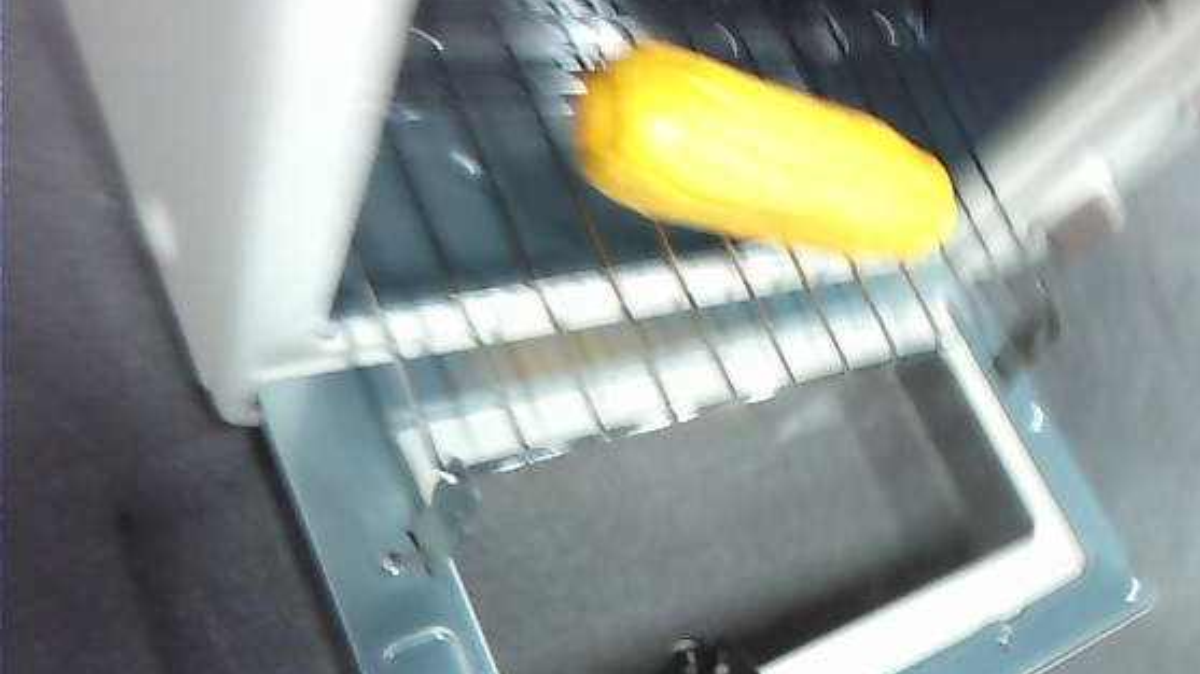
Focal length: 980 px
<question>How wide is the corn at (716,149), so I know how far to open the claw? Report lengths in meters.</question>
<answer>Approximately 0.044 meters.</answer>
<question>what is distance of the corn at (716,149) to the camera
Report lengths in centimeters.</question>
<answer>Depth: 26.1 centimeters.</answer>
